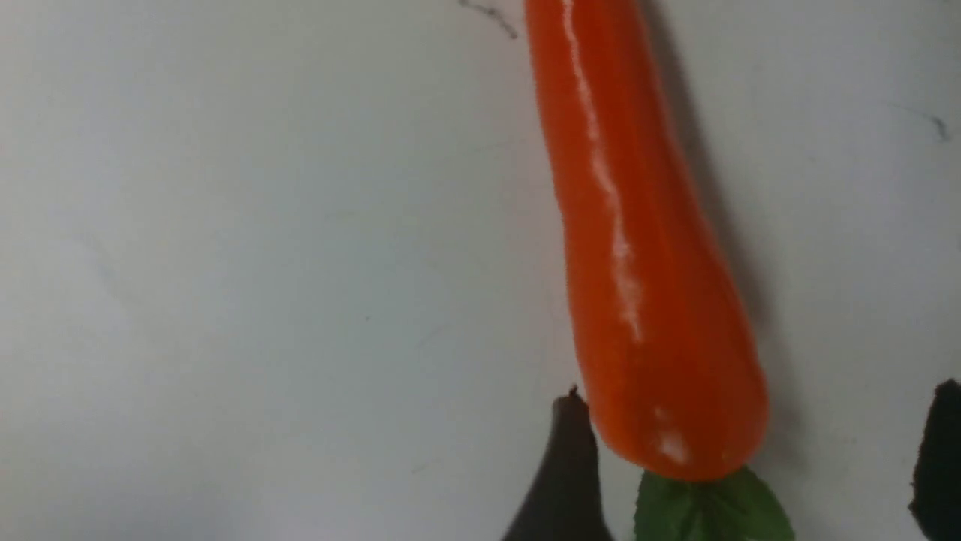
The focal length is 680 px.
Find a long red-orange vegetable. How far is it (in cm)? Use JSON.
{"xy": [637, 264], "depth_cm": 15.1}
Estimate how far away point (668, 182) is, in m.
0.156
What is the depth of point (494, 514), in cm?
18.9
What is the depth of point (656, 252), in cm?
15.1
